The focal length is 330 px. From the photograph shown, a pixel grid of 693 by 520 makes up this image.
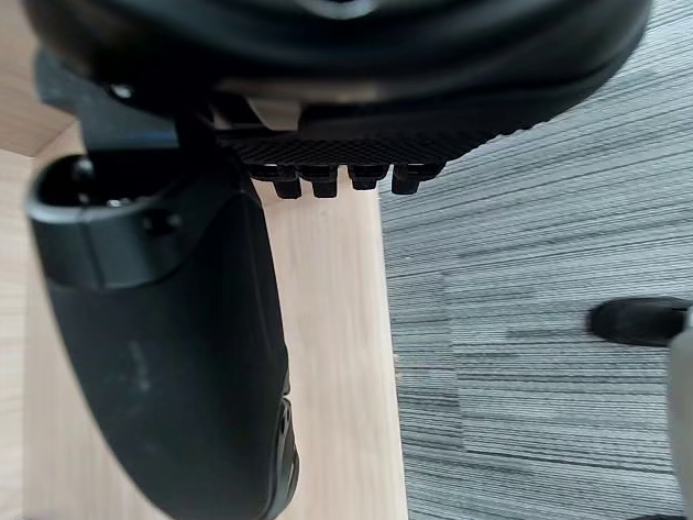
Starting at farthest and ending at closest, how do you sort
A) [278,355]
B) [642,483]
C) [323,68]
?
1. [642,483]
2. [278,355]
3. [323,68]

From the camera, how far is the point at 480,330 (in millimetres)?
550

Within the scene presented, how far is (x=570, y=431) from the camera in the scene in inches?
18.54

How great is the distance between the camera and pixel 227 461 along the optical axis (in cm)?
6.4

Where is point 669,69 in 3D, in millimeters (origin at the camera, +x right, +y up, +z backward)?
(463, 273, -455)

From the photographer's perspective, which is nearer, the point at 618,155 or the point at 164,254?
the point at 164,254

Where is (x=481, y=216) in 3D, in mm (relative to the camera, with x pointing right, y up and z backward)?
(234, 77, -570)

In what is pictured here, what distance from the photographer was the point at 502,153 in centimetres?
56.4

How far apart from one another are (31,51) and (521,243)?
2.120ft

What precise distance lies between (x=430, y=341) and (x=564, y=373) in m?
0.21

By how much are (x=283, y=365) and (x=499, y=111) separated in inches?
2.75

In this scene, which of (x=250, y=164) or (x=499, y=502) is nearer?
(x=250, y=164)

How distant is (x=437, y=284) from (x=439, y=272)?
0.074ft

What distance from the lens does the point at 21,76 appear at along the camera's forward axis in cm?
34.0

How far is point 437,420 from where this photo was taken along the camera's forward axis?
0.57 m

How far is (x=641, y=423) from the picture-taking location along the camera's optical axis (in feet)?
1.41

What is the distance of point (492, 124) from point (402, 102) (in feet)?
0.07

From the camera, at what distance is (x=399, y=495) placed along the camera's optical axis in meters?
0.57

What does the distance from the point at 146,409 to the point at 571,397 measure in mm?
584

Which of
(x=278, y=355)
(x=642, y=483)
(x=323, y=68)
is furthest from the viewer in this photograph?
(x=642, y=483)

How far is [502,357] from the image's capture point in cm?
52.8

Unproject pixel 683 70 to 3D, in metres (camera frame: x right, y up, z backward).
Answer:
(0.477, 0.268, -0.446)
